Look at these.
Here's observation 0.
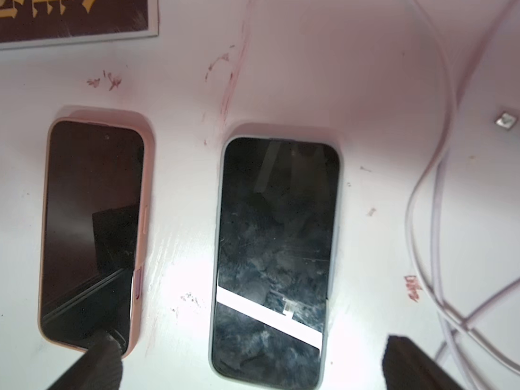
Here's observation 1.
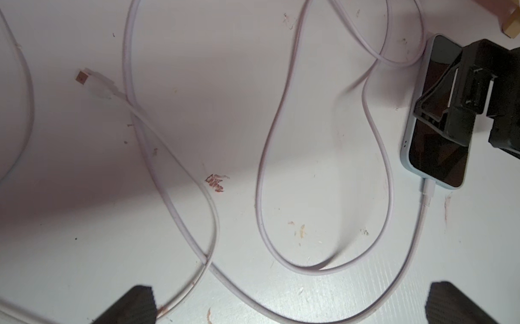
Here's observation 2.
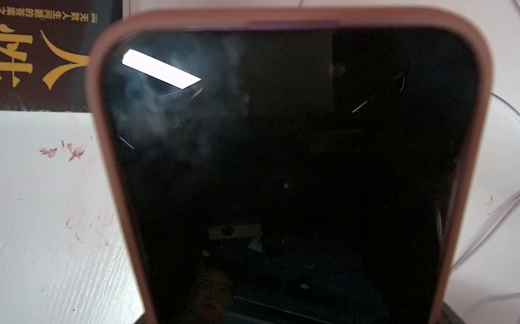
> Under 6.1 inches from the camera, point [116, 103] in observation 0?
no
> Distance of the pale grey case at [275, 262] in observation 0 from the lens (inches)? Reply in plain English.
Close to 8.1 inches.
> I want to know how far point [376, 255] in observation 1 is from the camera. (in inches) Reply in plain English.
Approximately 10.3 inches.
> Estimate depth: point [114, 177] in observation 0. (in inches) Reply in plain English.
It's roughly 8.2 inches from the lens.
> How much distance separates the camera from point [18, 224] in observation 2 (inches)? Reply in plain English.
Approximately 9.1 inches.
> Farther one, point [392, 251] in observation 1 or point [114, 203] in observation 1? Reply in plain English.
Point [392, 251] in observation 1 lies farther out.
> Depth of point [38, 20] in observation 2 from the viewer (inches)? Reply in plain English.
Close to 8.0 inches.
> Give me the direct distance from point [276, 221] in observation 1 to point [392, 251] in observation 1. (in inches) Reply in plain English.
Just about 4.6 inches.
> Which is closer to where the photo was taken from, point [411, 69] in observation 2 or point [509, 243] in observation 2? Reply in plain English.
Should be point [411, 69] in observation 2.
